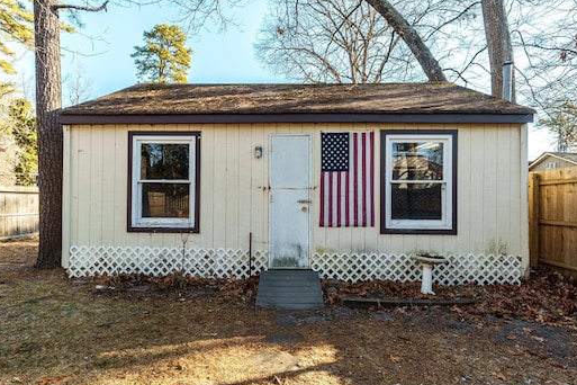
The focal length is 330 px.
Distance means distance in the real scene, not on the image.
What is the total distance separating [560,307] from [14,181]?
2282 cm

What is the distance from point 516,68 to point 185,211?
10.7 meters

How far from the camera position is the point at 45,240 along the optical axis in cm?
628

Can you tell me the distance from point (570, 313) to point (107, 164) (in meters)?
7.40

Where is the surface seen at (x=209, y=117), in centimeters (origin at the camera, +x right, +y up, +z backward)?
(-137, 129, -575)

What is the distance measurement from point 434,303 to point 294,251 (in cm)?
229

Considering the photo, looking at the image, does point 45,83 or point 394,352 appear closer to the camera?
point 394,352

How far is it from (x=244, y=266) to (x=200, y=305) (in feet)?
4.06

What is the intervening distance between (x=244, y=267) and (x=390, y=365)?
10.5 feet

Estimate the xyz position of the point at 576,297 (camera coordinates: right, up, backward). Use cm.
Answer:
(427, -157, -506)

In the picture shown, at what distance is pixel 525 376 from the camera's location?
117 inches

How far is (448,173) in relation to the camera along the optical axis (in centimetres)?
579

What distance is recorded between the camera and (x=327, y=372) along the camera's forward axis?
293cm

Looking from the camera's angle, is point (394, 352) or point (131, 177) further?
point (131, 177)

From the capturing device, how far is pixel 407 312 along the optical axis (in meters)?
4.53

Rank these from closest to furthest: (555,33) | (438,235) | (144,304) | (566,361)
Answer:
1. (566,361)
2. (144,304)
3. (438,235)
4. (555,33)

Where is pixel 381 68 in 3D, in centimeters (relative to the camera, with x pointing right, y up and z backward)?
(409, 547, -1495)

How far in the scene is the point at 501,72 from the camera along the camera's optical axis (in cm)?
913

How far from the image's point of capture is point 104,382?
8.68ft

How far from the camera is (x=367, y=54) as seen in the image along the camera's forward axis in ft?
52.1

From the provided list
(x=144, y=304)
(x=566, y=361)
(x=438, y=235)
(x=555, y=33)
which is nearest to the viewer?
(x=566, y=361)

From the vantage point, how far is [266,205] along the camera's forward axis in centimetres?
579

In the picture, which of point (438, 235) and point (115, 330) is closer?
point (115, 330)
